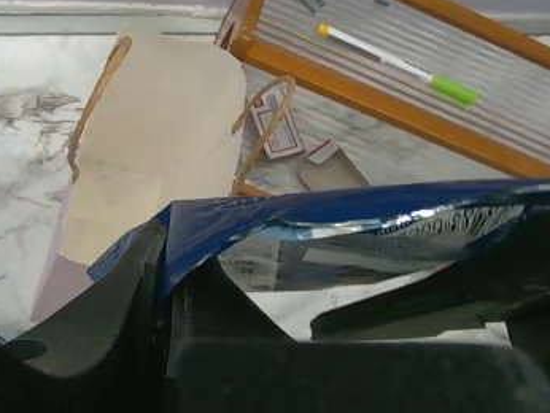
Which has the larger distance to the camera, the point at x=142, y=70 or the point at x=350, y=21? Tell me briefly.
Looks like the point at x=350, y=21.
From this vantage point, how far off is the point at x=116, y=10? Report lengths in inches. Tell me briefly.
Somewhere near 24.1 in.
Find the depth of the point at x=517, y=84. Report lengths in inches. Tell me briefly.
Roughly 21.6 in from the viewpoint.
